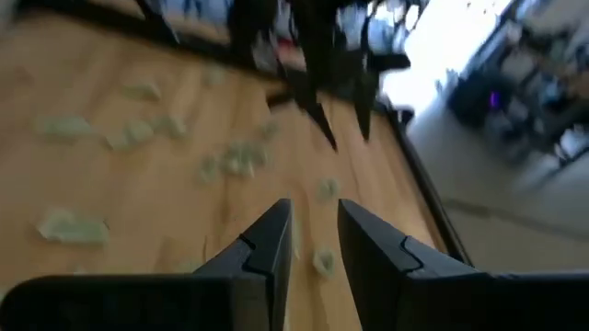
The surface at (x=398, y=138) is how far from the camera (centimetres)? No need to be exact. 66 centimetres
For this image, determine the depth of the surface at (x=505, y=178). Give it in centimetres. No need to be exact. 262 centimetres
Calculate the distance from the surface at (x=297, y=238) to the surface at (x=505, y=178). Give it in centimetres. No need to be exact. 292 centimetres
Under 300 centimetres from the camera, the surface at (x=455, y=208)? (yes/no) yes
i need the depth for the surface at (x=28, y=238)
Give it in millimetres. 270 millimetres
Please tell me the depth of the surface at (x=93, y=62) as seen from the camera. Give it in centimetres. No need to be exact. 48 centimetres
